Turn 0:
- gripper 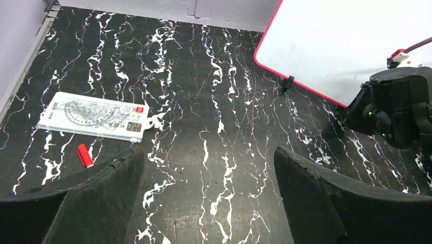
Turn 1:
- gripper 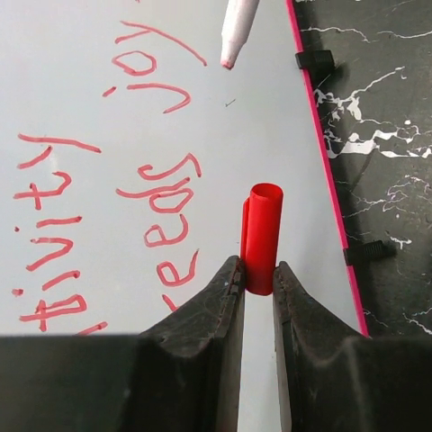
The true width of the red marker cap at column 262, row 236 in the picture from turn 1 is 0.5 in.
